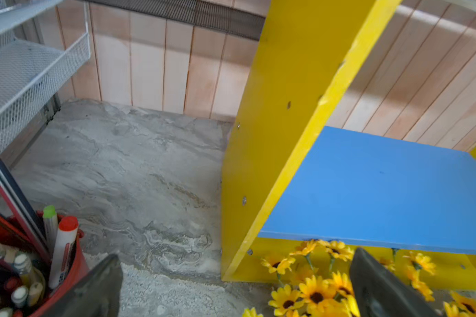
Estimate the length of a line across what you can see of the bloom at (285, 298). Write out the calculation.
Actual span ≈ 3.0 cm
Edge pixels: (272, 306), (299, 292)
Span in the image = √((299 - 272)² + (306 - 292)²) = 30 px
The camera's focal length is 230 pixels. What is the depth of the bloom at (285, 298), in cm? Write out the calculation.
Distance from the camera = focal length × actual span / span in the image = 230 × 3.0 / 30 = 23.0 cm
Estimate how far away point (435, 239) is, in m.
0.293
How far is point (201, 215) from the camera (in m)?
0.393
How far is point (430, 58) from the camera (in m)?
0.522
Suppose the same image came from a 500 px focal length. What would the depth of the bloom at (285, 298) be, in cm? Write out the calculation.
Distance from the camera = focal length × actual span / span in the image = 500 × 3.0 / 30 = 50.0 cm
